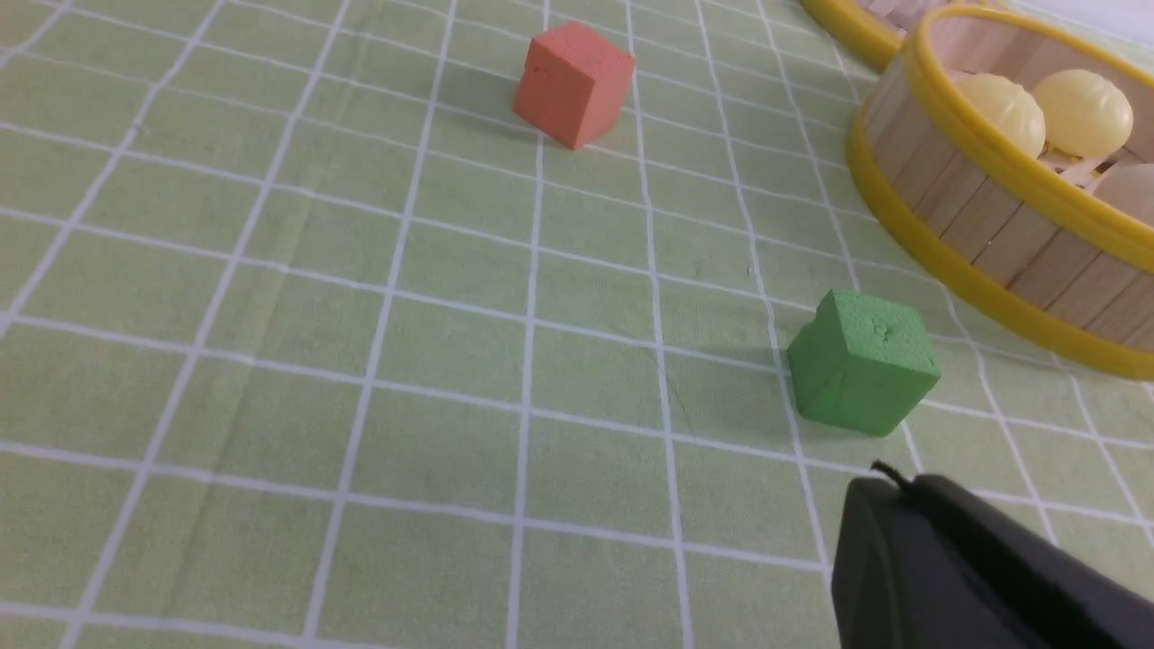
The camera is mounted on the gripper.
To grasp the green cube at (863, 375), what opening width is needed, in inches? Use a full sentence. The true width of the green cube at (863, 375) is 2.0 inches.
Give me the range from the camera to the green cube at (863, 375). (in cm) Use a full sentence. The green cube at (863, 375) sits 27.1 centimeters from the camera.
